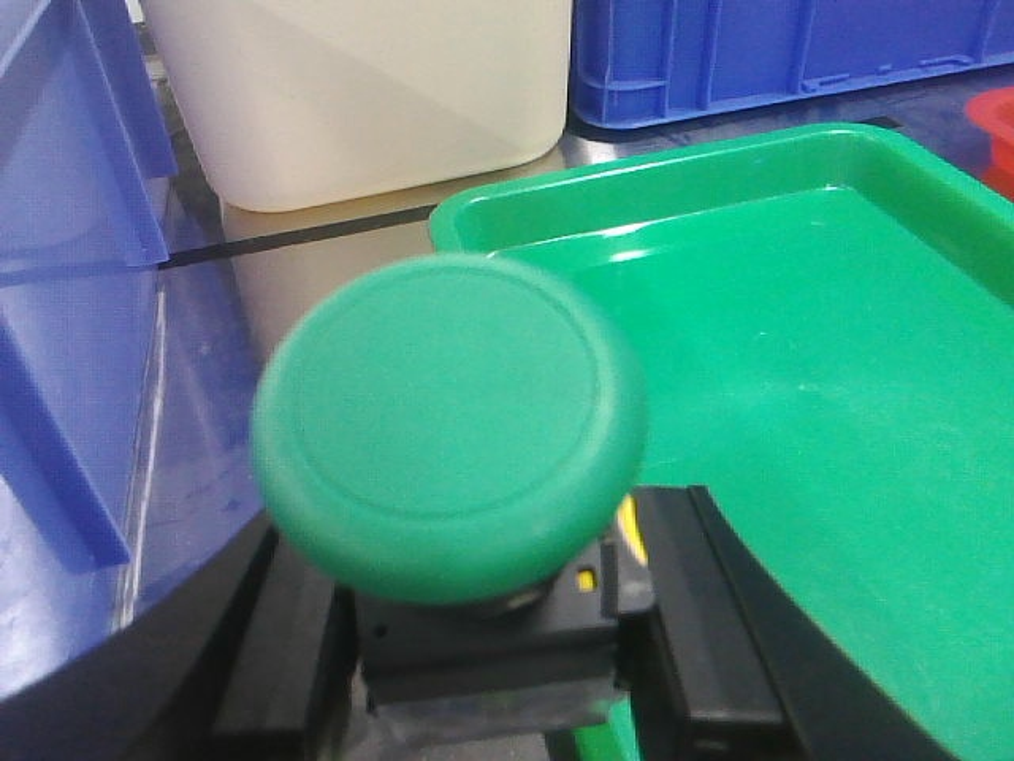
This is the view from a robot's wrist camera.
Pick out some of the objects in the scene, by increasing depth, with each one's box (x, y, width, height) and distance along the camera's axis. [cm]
- blue plastic crate: [0, 0, 176, 699]; 32.0 cm
- green plastic tray: [431, 125, 583, 636]; 34.5 cm
- white plastic bin: [141, 0, 431, 211]; 41.0 cm
- red plastic bowl: [966, 87, 48, 89]; 42.7 cm
- blue plastic crate: [570, 0, 444, 128]; 47.9 cm

